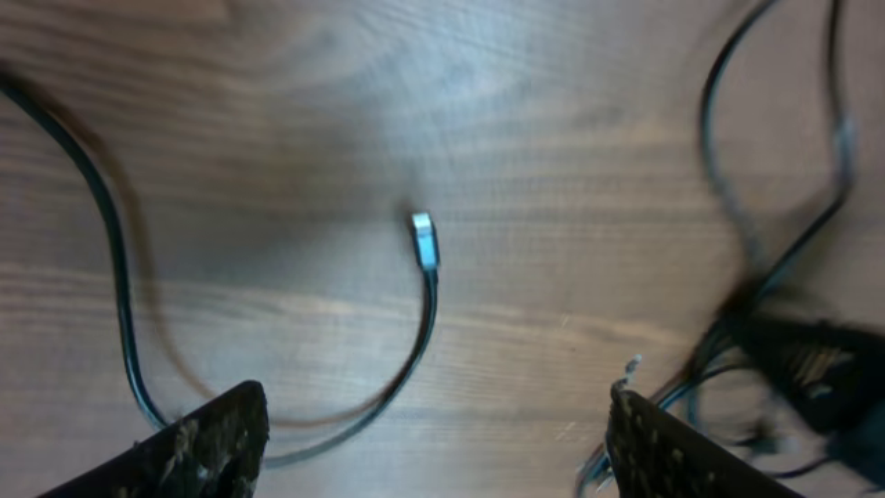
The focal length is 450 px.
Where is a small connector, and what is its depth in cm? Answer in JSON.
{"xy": [422, 223], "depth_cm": 22.2}
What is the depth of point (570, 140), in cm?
22.8
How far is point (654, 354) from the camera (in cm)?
30.4
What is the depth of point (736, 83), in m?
0.240
